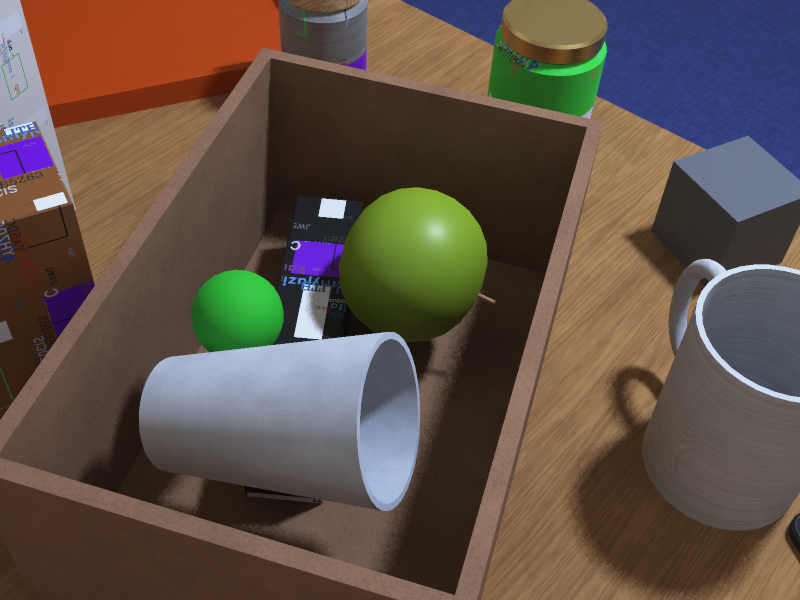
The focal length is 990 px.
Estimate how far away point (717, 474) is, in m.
0.485
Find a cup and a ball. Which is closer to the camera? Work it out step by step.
Cup: at (290, 418), depth ~ 39.5 cm
Ball: at (236, 312), depth ~ 44.5 cm
Compare the depths: 39.5 < 44.5
Closer: cup
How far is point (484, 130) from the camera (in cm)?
56.2
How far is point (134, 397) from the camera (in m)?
0.501
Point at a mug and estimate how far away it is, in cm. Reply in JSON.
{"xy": [721, 416], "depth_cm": 45.9}
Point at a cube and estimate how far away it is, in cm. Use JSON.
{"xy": [729, 207], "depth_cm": 59.1}
